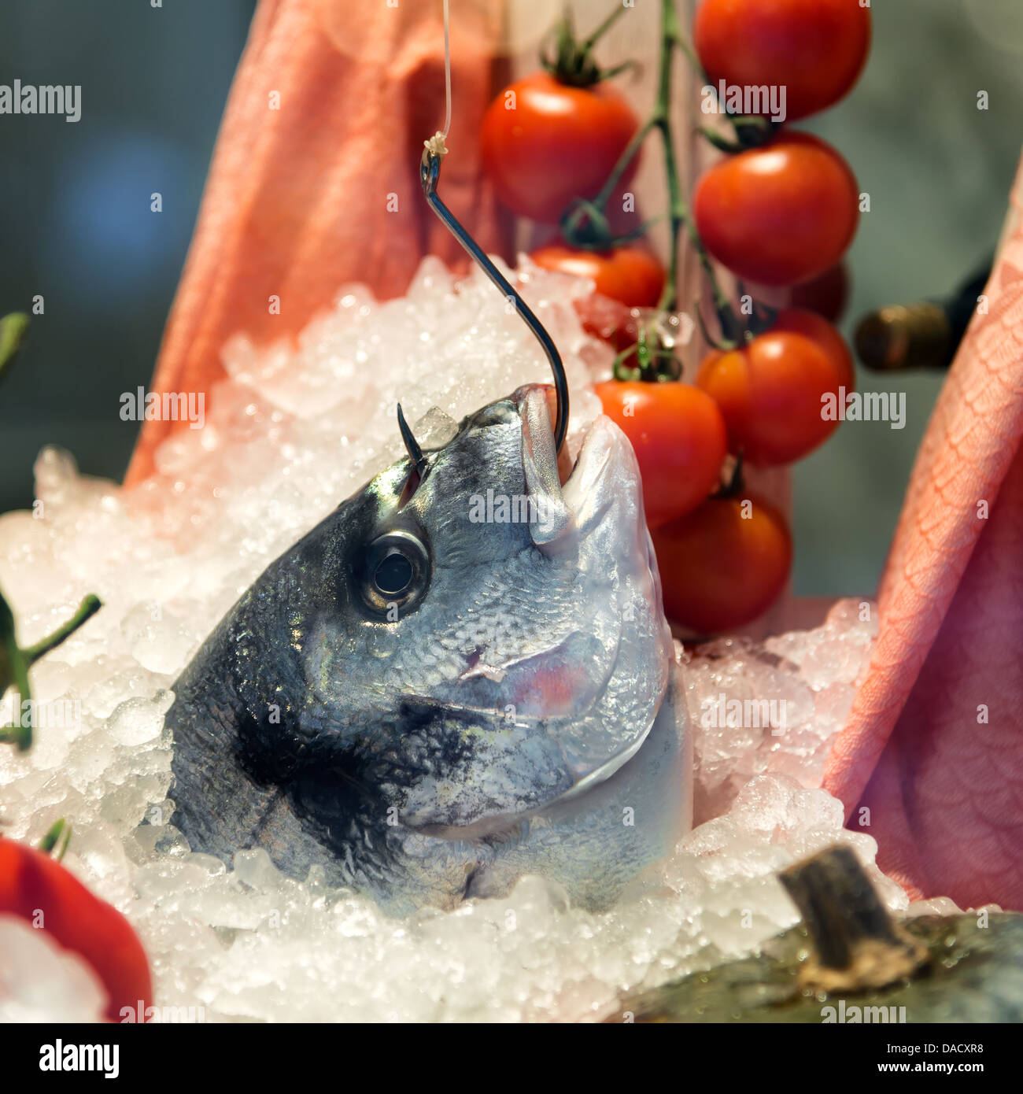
Of the cherry tomato at (x=778, y=210) and the metal fishing hook at (x=500, y=282), nearest the camera position is the metal fishing hook.
The physical width of the cherry tomato at (x=778, y=210) comes out to 0.03 m.
The metal fishing hook at (x=500, y=282) lies at a distance from the cherry tomato at (x=778, y=210) of about 0.12 m.
